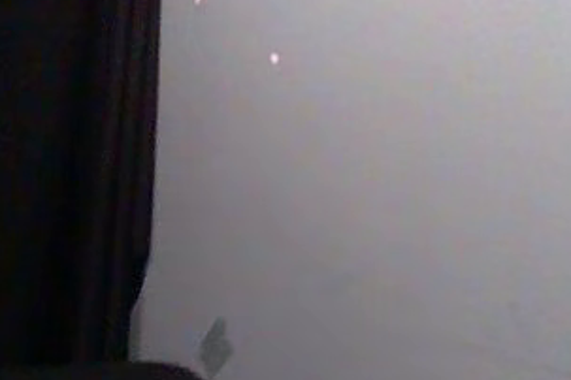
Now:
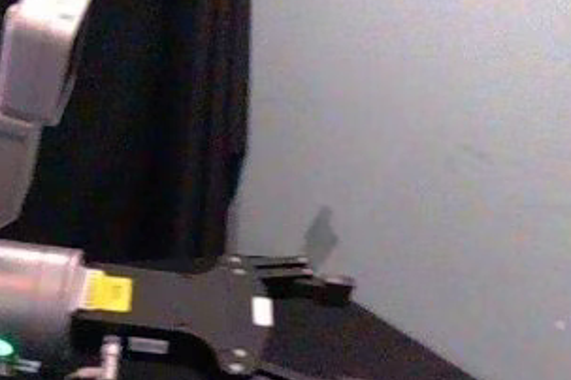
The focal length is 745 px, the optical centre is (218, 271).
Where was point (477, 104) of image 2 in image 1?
[356, 234]
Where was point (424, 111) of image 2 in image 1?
[310, 235]
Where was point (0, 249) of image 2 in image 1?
out of view
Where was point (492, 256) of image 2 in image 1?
out of view
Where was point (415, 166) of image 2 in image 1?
[302, 286]
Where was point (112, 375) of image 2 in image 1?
out of view
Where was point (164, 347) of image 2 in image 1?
out of view
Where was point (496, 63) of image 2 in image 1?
[372, 197]
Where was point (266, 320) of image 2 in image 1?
out of view
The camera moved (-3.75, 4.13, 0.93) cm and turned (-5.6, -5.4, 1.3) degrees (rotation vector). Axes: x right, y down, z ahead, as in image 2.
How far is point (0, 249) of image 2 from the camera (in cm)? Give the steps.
Same point in image 1: out of view, so can't triangulate
Estimated depth ≈ 35.6 cm
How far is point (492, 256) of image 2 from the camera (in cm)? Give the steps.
Same point in image 1: out of view, so can't triangulate
Estimated depth ≈ 61.0 cm
